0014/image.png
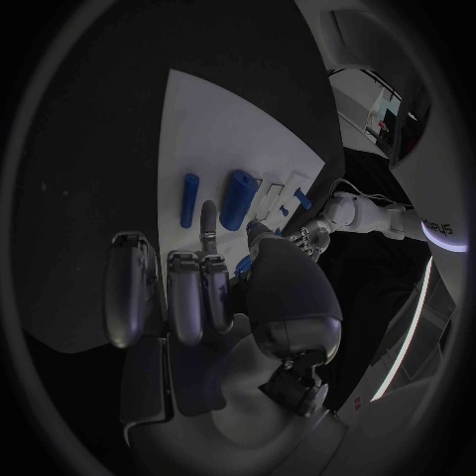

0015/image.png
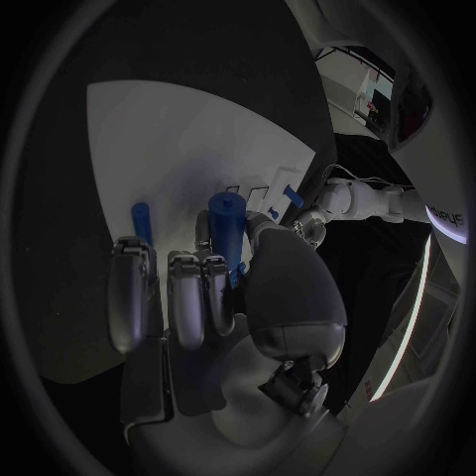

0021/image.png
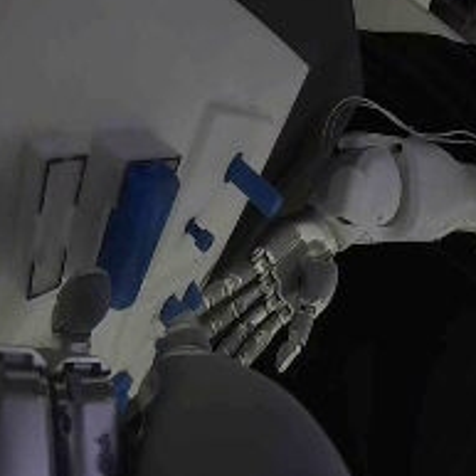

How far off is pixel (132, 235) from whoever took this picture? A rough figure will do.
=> 5 inches
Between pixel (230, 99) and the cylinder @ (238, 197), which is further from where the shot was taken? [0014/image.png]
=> the cylinder @ (238, 197)
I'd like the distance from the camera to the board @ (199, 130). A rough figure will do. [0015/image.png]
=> 3 inches
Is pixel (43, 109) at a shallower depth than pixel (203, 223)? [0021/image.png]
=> yes
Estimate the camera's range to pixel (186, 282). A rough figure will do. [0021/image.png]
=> 12 inches
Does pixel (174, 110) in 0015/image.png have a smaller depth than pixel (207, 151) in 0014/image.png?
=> yes
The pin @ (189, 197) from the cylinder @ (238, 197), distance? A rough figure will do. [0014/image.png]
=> 2 inches
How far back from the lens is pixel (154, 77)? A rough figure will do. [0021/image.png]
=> 5 inches
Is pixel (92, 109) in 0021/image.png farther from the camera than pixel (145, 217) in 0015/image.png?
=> yes
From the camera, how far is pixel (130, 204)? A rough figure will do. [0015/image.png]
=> 3 inches
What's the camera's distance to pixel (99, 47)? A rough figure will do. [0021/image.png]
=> 4 inches
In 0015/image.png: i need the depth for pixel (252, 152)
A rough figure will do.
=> 5 inches
